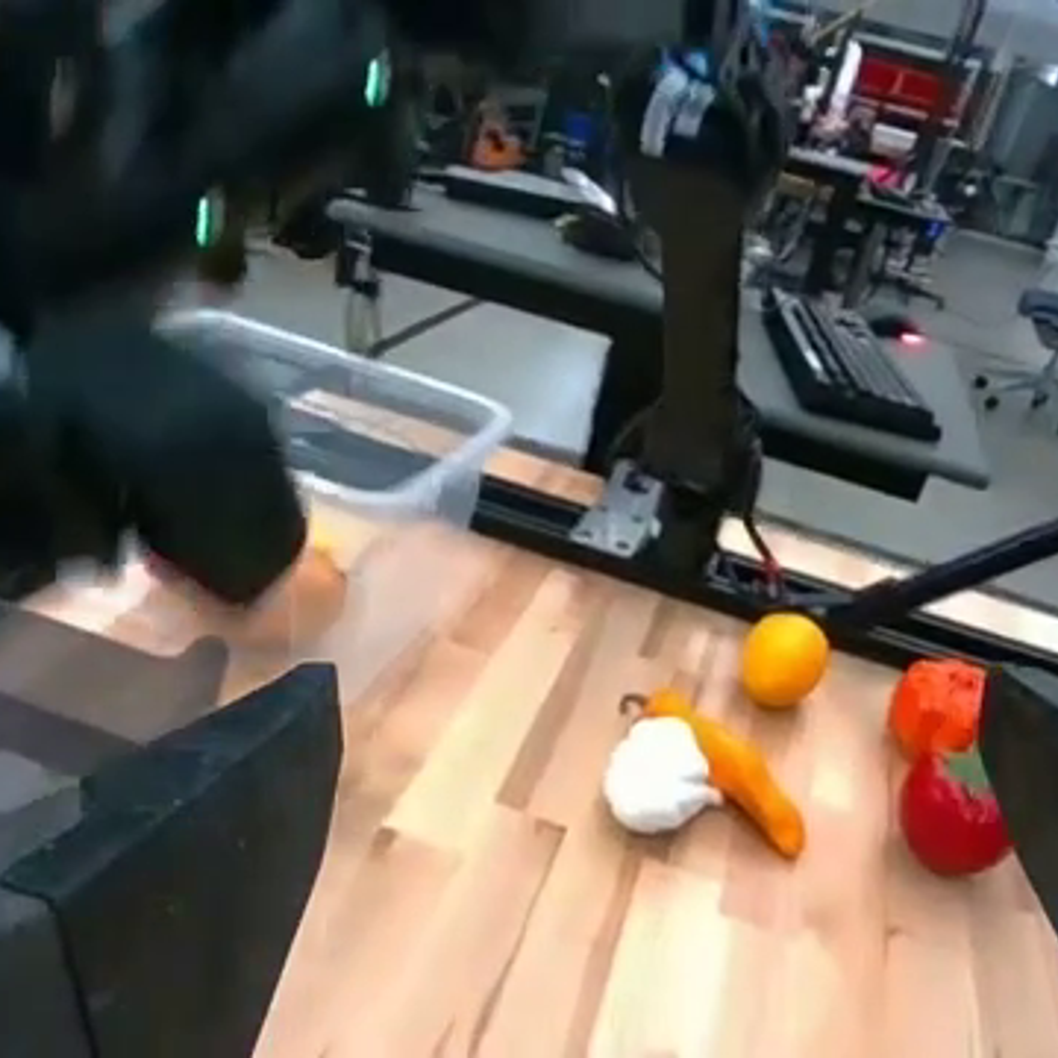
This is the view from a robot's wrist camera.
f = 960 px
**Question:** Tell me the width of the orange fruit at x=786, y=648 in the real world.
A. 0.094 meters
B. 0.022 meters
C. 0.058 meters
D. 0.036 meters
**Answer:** C

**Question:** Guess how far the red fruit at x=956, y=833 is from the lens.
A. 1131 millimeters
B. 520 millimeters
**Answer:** B

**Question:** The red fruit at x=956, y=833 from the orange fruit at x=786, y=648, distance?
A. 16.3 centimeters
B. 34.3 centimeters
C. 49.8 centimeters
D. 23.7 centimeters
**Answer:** A

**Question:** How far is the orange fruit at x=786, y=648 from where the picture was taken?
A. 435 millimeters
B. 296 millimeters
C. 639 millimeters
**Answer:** C

